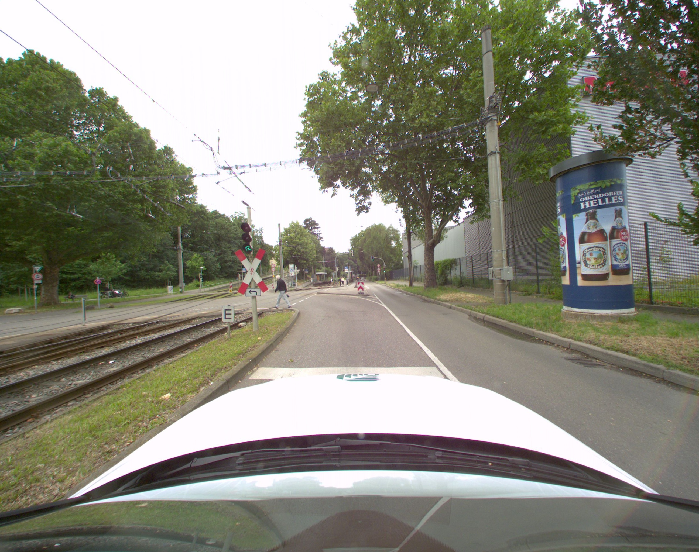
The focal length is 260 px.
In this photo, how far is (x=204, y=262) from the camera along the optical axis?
56925 millimetres

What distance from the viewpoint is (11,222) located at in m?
19.3

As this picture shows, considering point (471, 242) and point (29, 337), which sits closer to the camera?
point (29, 337)

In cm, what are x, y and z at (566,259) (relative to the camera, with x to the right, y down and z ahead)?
(568, -40, 700)

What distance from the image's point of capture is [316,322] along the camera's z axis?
28.9 ft

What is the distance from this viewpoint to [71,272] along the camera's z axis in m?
41.2

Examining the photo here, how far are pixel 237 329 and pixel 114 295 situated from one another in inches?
1559

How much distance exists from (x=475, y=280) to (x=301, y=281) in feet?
154

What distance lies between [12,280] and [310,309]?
2016 inches

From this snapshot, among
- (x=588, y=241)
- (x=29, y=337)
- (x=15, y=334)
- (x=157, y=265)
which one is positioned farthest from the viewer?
(x=157, y=265)

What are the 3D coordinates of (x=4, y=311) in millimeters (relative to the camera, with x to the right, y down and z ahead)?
(-31399, 3271, 23506)

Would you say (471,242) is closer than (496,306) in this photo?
No

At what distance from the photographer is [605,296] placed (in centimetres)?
637

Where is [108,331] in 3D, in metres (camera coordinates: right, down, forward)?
(-10.23, 2.35, 10.87)

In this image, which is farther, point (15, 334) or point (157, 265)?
point (157, 265)

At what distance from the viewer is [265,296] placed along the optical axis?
2734 centimetres

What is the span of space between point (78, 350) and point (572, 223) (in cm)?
1362

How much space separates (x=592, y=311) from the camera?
652 cm

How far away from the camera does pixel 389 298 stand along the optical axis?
18.5 m

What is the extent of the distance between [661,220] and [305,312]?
34.5 feet

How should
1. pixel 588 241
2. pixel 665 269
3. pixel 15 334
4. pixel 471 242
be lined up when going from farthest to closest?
pixel 471 242 → pixel 665 269 → pixel 15 334 → pixel 588 241

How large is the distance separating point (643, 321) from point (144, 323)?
56.7 ft

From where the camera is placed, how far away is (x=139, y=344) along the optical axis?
7.16 meters
